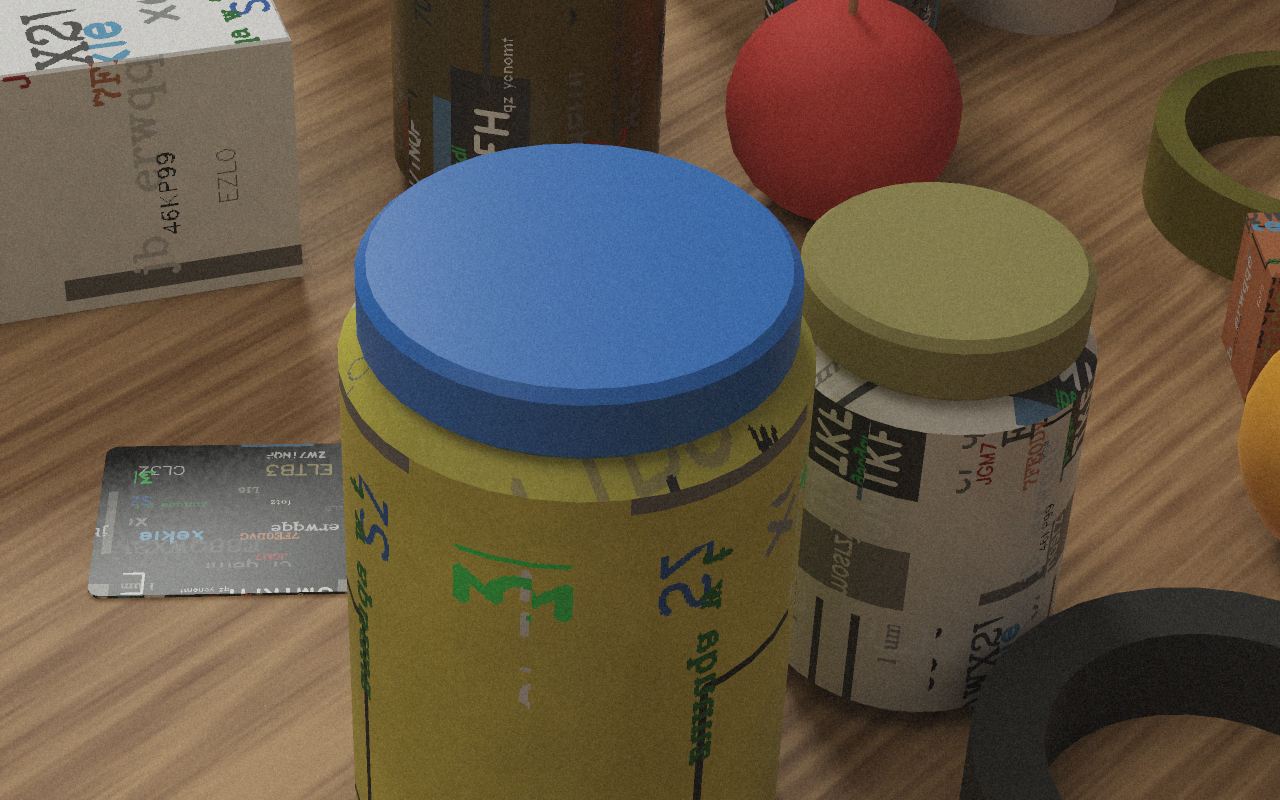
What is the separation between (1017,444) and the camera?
1.762ft

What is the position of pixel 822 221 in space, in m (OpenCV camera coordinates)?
(0.038, -0.037, 0.554)

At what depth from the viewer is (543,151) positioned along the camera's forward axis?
504 mm

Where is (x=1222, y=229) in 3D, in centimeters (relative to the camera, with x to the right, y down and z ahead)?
(15.6, -4.6, 71.7)

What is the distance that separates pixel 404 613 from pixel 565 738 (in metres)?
0.037

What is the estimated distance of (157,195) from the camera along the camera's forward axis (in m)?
0.678

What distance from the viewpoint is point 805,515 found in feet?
1.844

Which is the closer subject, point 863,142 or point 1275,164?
point 863,142

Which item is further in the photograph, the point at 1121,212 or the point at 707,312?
the point at 1121,212

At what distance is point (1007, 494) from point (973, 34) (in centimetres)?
30.9

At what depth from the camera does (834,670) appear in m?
0.578

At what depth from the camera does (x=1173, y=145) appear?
73.1 cm

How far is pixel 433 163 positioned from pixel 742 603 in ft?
0.876

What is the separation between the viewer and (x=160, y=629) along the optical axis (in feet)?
1.965

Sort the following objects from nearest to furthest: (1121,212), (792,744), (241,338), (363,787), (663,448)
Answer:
1. (663,448)
2. (363,787)
3. (792,744)
4. (241,338)
5. (1121,212)

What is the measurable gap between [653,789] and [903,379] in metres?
0.096

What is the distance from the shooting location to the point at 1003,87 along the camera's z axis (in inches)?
31.45
